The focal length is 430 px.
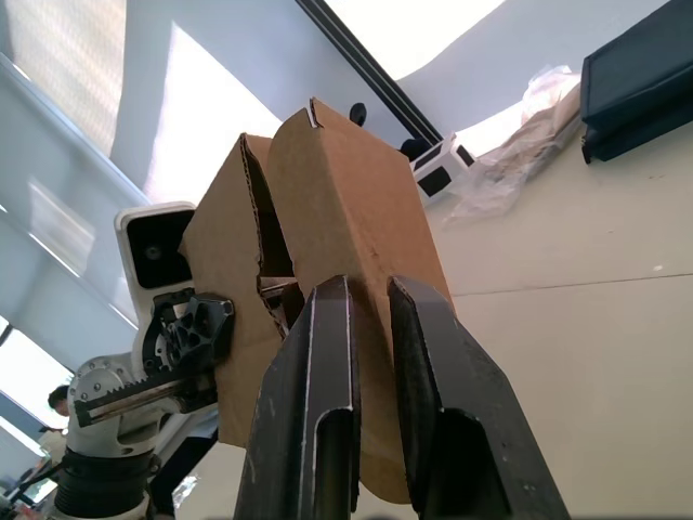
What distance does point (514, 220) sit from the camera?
1.575 feet

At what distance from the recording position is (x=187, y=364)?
7.60 inches

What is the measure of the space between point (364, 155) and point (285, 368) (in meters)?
0.08

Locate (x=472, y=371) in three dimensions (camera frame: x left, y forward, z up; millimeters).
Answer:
(-19, 66, -18)

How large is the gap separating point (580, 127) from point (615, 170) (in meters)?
0.13

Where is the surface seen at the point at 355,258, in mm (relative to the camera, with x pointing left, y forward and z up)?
(-2, 102, -1)

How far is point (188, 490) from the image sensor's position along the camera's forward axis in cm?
65.5

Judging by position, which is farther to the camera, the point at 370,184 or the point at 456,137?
the point at 456,137

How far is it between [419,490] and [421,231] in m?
0.09

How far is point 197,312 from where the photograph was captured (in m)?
0.18

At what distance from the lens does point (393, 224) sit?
125 mm

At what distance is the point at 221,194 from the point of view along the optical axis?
15.9 cm

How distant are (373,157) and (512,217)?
0.40m

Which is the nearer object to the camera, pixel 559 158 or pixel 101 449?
pixel 101 449

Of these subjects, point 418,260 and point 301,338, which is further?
point 418,260

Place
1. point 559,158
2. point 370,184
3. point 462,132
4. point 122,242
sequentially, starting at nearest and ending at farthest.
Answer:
point 370,184 → point 122,242 → point 559,158 → point 462,132

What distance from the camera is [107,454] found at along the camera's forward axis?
0.877 ft

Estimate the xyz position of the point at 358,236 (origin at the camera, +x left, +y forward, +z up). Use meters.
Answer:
(-0.003, 0.105, 0.005)

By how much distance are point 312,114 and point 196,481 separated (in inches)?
28.04

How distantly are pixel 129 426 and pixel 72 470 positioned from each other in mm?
41

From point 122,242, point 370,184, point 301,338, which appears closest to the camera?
point 301,338

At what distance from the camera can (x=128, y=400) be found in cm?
18.0

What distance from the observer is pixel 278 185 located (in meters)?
0.12
